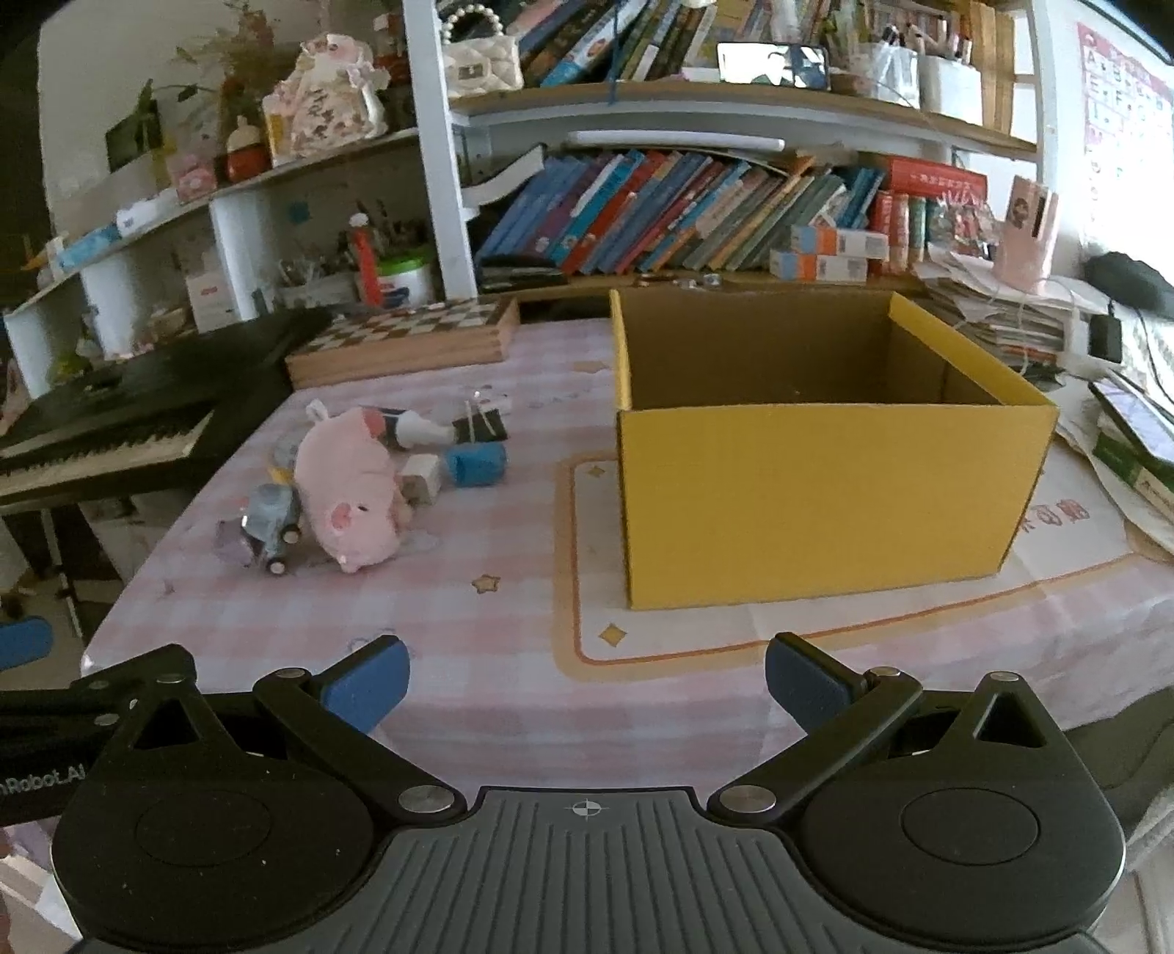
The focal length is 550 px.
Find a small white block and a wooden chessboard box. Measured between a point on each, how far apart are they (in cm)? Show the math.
Small white block: pixel (422, 468), depth ≈ 38.1 cm
Wooden chessboard box: pixel (462, 332), depth ≈ 58.5 cm
Difference across the image ≈ 17.0 cm
Depth difference = 58.5 - 38.1 = 20.4 cm
Distance = √(difference across the image² + depth difference²) = √(17.0² + 20.4²) = 26.6 cm
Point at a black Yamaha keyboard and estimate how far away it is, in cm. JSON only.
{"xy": [152, 422], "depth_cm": 58.2}
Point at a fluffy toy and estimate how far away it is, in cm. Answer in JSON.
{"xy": [356, 508], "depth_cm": 30.9}
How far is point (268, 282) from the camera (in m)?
0.81
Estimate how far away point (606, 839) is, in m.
0.05
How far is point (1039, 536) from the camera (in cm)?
29.5
